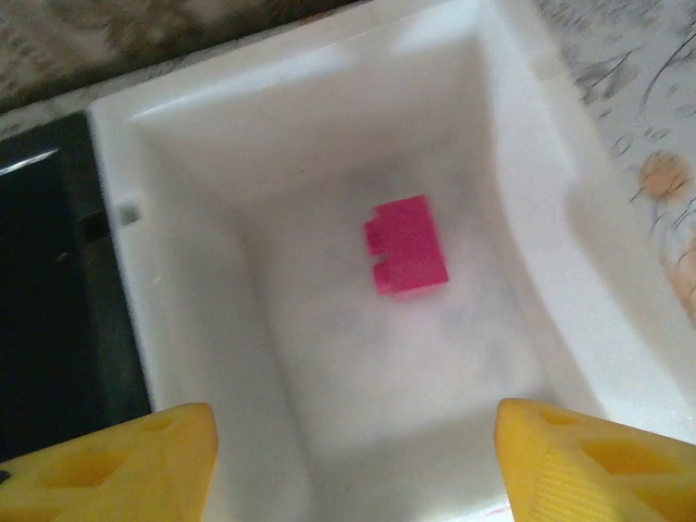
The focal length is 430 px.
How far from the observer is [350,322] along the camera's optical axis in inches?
6.95

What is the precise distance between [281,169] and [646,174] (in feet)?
0.494

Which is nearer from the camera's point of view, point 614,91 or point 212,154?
point 212,154

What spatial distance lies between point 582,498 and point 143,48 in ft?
0.838

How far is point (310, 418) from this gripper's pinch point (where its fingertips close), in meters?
0.085

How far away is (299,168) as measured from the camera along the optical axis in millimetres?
172

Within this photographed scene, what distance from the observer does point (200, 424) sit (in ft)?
0.281

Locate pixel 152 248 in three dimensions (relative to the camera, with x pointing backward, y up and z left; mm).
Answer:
(-133, 4, 63)

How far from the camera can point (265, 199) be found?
0.184m

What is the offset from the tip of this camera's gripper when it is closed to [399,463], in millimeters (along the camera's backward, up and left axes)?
(-72, -44, -18)

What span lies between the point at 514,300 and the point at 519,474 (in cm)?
9.8

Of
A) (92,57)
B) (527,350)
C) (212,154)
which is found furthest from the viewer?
(92,57)

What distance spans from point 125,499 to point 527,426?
0.223 feet

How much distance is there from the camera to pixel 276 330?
0.179 m

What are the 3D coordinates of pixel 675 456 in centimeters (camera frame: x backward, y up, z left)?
(-6.5, -3.0, -5.0)

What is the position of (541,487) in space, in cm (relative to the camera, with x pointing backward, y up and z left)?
(-7.4, -4.0, -3.3)

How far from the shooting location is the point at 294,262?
7.19 inches

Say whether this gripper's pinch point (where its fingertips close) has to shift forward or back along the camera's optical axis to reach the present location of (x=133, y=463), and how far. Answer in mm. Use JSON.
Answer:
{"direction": "back", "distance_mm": 27}

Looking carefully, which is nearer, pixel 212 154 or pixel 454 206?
pixel 212 154

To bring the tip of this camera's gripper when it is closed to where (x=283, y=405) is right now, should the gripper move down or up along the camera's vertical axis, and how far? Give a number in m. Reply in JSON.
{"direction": "down", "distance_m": 0.023}

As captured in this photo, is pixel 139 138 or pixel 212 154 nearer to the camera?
pixel 139 138

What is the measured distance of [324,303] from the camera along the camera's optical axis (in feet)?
0.587

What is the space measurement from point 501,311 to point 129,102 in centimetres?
14.9

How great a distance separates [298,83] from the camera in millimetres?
130

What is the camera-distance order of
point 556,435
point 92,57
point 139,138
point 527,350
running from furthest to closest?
point 92,57 > point 527,350 > point 139,138 > point 556,435

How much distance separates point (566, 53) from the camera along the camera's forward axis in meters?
0.187

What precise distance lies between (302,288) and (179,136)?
3.08 inches
